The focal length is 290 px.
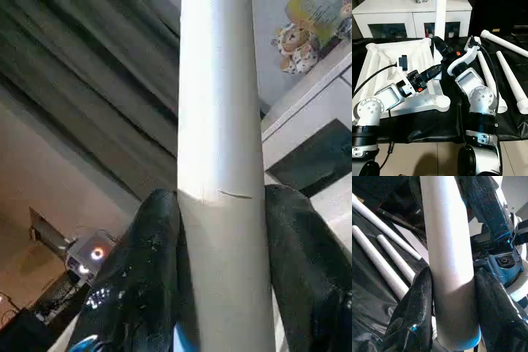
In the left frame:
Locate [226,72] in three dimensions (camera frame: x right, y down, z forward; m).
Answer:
(0.020, -0.041, 0.113)

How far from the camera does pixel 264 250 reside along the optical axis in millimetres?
96

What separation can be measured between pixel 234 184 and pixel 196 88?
1.67 inches

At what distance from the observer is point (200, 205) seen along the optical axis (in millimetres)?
99

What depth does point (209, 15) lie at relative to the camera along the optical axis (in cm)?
12.3

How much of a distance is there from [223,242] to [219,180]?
0.021 metres

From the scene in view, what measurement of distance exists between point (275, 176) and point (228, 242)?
0.770 m

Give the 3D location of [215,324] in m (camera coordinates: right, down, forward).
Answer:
(0.012, 0.046, 0.087)

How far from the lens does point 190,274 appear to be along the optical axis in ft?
0.309

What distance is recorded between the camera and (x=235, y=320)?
0.087 metres

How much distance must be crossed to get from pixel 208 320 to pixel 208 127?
65mm

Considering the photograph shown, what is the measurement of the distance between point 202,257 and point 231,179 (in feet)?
0.093

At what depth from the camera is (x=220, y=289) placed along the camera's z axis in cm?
9.0

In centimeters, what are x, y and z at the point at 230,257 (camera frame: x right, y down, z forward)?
(1.7, 2.7, 9.2)

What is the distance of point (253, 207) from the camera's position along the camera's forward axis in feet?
0.324

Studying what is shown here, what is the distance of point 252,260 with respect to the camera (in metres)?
0.093

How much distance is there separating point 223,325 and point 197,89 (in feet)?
0.277

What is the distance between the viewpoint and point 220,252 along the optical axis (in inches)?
3.66
